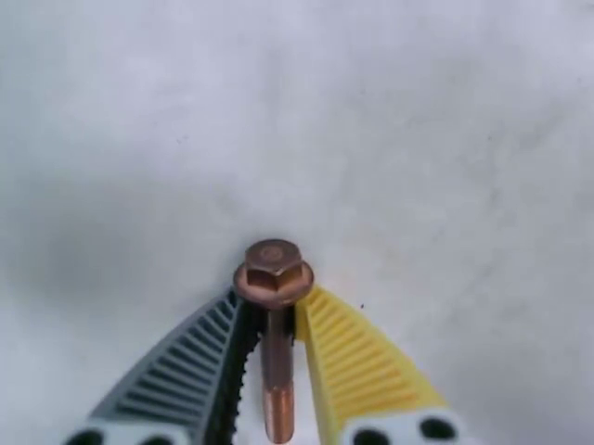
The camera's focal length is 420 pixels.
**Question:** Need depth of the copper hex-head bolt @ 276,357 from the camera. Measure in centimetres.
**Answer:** Approximately 12.3 centimetres.

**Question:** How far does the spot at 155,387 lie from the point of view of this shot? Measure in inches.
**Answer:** Approximately 3.4 inches.

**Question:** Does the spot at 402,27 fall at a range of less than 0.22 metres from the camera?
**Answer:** Yes.

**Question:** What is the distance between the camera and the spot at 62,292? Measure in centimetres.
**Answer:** Approximately 13.7 centimetres.

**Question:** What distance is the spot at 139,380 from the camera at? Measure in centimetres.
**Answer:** Approximately 8.9 centimetres.

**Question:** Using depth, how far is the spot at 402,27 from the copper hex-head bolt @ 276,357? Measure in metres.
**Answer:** Approximately 0.096 metres.

